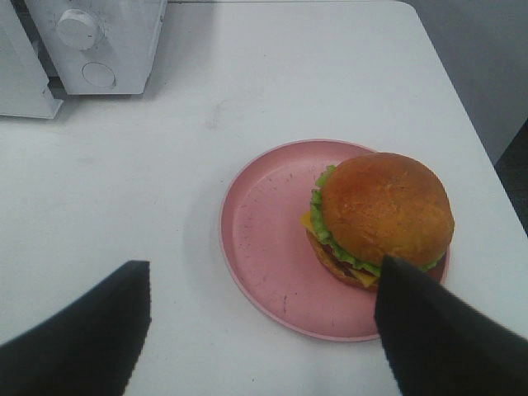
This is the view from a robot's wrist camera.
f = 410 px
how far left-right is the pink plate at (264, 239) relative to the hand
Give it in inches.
right: 0.2 inches

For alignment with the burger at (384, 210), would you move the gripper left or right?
right

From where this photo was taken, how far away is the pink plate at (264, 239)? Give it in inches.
15.6 inches

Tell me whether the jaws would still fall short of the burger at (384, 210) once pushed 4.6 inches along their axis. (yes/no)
yes

